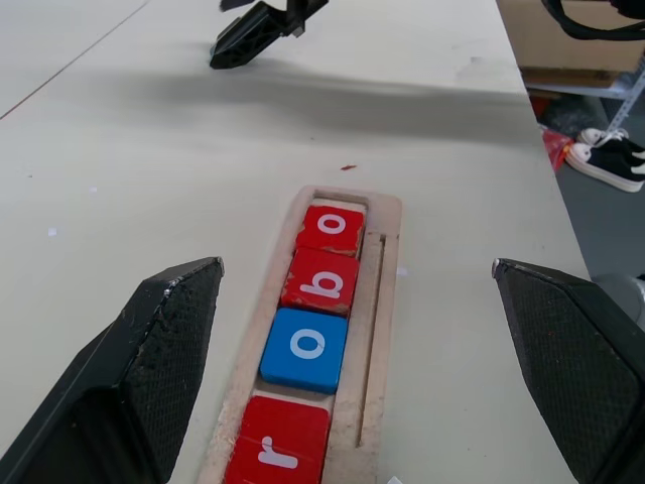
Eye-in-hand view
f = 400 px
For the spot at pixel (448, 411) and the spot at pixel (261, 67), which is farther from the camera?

Probably the spot at pixel (261, 67).

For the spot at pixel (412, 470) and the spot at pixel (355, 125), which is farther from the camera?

Probably the spot at pixel (355, 125).

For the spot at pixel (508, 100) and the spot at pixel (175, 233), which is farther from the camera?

Probably the spot at pixel (508, 100).

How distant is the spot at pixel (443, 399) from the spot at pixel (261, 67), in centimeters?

29.6 centimeters or so.

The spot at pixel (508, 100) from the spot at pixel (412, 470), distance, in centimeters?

Straight line: 29.3 centimeters.

